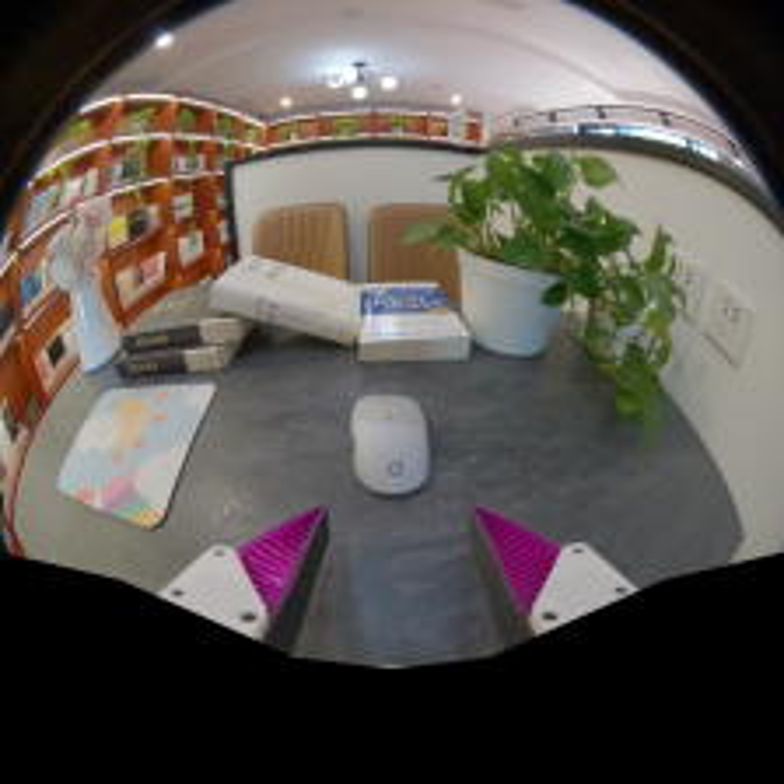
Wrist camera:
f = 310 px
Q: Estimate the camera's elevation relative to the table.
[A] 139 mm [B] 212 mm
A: [B] 212 mm
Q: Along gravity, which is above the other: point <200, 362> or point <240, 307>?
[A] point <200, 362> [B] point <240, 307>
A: [B] point <240, 307>
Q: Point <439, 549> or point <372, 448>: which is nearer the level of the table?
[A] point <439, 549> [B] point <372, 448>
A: [A] point <439, 549>
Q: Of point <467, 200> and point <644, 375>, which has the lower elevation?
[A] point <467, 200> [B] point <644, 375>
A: [B] point <644, 375>
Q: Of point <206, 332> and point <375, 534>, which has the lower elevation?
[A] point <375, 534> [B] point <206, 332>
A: [A] point <375, 534>
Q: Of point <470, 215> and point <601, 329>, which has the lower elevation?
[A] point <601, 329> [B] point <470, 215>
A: [A] point <601, 329>
